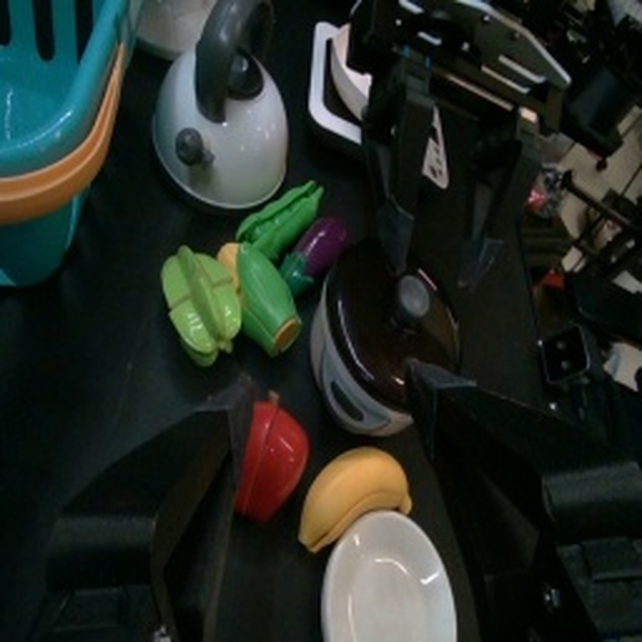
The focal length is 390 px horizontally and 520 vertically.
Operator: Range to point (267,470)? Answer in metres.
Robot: 0.236 m.
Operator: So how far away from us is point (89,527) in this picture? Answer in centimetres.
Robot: It's about 7.0 cm away.
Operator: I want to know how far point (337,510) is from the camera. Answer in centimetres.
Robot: Somewhere near 25.4 cm.
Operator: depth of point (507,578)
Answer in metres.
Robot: Point (507,578) sits about 0.100 m away.
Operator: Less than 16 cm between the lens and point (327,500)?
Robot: No.
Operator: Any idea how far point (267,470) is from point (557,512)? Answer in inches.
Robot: Around 7.3 in, point to point.
